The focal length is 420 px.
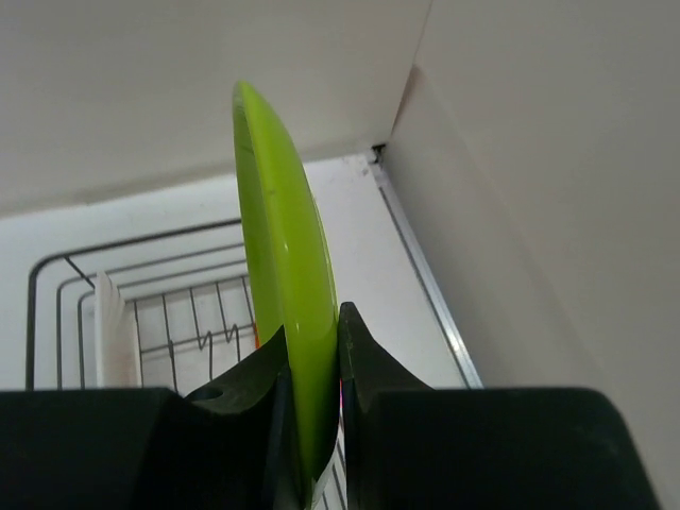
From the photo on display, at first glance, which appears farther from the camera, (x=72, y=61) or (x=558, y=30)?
(x=72, y=61)

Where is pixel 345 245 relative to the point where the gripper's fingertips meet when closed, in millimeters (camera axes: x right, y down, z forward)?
(10, -35, 398)

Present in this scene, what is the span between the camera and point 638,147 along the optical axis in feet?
0.919

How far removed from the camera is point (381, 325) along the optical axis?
19.89 inches

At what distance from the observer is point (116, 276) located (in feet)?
1.615

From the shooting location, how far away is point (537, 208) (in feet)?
1.261

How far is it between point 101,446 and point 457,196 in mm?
503

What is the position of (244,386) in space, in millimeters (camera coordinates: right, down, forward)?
(-18, 24, 78)

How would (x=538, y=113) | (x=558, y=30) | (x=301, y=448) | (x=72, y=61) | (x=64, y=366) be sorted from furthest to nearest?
(x=64, y=366) → (x=72, y=61) → (x=538, y=113) → (x=558, y=30) → (x=301, y=448)

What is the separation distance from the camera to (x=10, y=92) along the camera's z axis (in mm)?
384

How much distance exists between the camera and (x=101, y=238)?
1.679ft

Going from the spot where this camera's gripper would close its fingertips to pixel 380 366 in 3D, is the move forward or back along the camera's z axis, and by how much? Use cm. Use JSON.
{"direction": "back", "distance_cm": 6.1}

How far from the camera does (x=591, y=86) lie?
0.302 meters

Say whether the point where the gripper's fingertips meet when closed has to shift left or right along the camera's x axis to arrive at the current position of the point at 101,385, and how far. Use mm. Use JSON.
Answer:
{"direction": "left", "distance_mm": 144}

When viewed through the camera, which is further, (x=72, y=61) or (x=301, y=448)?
(x=72, y=61)

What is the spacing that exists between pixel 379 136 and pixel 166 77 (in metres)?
0.307

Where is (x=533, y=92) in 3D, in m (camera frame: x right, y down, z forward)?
(0.163, -0.140, 0.354)

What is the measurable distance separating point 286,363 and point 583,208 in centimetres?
32.4

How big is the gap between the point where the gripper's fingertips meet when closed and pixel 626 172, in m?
0.263

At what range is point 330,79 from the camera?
0.494m

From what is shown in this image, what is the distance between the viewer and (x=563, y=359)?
1.292ft

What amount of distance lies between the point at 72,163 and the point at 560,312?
54.5 centimetres

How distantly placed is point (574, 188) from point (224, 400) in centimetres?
35.0

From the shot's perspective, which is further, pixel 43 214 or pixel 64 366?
pixel 43 214

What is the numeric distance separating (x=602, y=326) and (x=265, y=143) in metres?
0.344

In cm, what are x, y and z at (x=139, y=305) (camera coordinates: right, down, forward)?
(-23.3, 5.5, 48.0)

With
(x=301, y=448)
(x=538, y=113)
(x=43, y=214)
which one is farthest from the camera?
(x=43, y=214)
